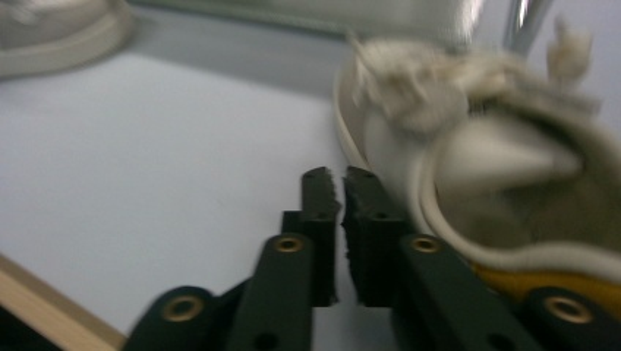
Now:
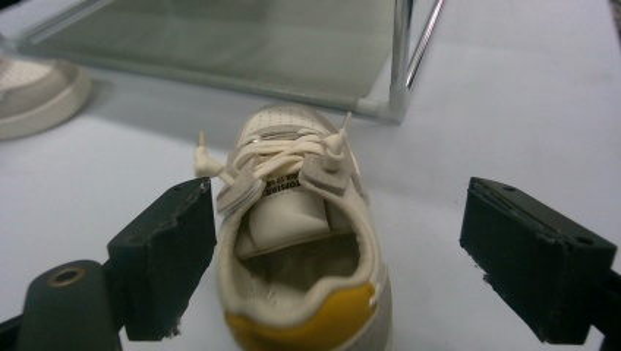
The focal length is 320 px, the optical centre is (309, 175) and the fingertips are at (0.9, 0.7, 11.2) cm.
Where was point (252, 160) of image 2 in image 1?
[434, 72]
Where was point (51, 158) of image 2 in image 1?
[94, 97]
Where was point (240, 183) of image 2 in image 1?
[440, 97]
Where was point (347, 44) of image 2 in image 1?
out of view
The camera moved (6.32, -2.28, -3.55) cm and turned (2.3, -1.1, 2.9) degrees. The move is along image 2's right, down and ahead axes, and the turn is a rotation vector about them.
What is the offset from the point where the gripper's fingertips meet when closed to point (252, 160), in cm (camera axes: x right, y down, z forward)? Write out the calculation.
Match in image 1: (434, 72)
Lens distortion: small
Corrected for the turn = (434, 72) rotated by (-2.3, 1.1, -2.9) degrees = (434, 79)
Shift in x = 434 - 252 = 182 px
Pixels from centre = 434 - 309 = 125 px
Depth = (focal length * move right - pixels from centre * move ahead) / shift = (320 * 6.32 - 125 * (-3.55)) / 182 = (2022.4 - (-443.75)) / 182 = 2466.15 / 182 = 13.6 cm
Right of the camera = (x - centre x) * depth / focal length = (252 - 309) * 13.6 / 320 = -2.4 cm
Down from the camera = (y - centre y) * depth / focal length = (160 - 175) * 13.6 / 320 = -0.6 cm
From the fingertips = (right, down, depth) - fingertips = (-2.4, -0.6, 13.6) - (0.9, 0.7, 11.2) = (-3.3, -1.3, 2.4) cm
Is that point where the fingertips would close? no
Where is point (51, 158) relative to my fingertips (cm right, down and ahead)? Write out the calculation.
Match in image 1: (94, 97)
Lens distortion: small
Corrected for the turn = (94, 97) rotated by (-2.3, 1.1, -2.9) degrees = (101, 122)
Shift in x = 101 - 51 = 50 px
Pixels from centre = 101 - 309 = -208 px
Depth = (focal length * move right - pixels from centre * move ahead) / shift = (320 * 6.32 - (-208) * (-3.55)) / 50 = (2022.4 - 738.4) / 50 = 1284 / 50 = 25.7 cm
Right of the camera: about -21.0 cm
Down from the camera: about -1.3 cm
From the fingertips = (right, down, depth) - fingertips = (-21.0, -1.3, 25.7) - (0.9, 0.7, 11.2) = (-21.9, -2.0, 14.5) cm
Is that point where the fingertips would close? no
